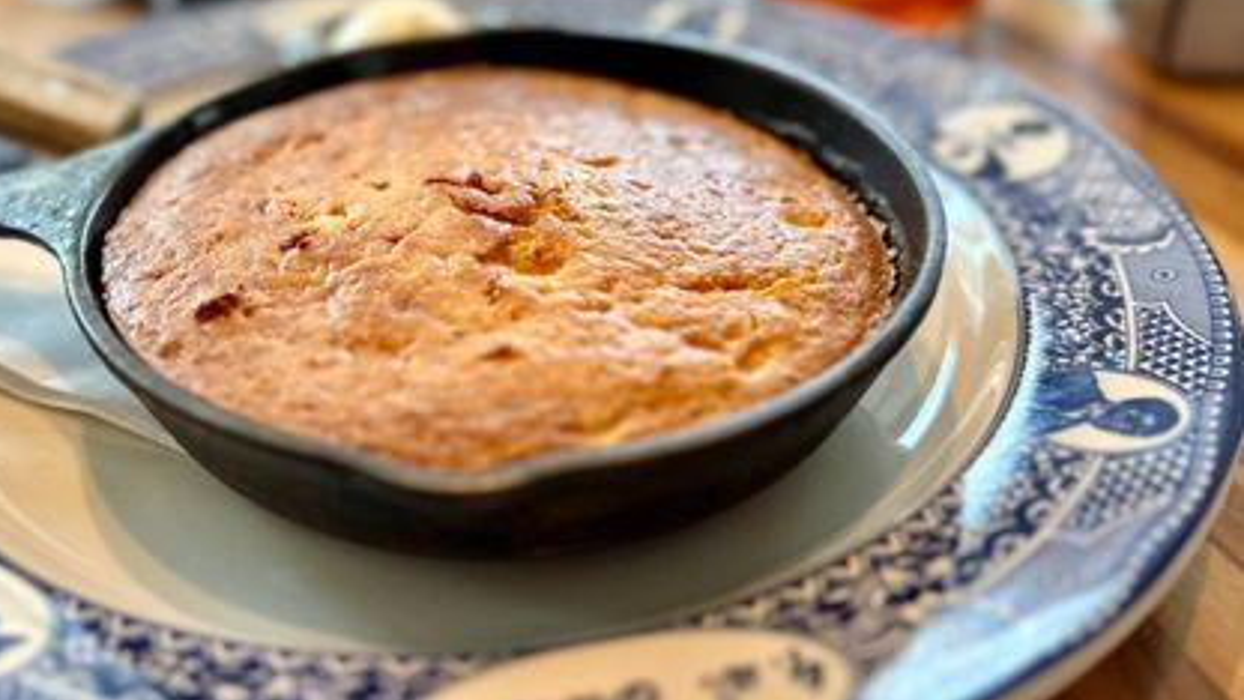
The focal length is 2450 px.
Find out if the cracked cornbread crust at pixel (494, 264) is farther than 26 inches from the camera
No

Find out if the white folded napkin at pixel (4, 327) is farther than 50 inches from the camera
No

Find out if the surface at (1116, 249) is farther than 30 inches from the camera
No

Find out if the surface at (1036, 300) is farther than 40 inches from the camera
No

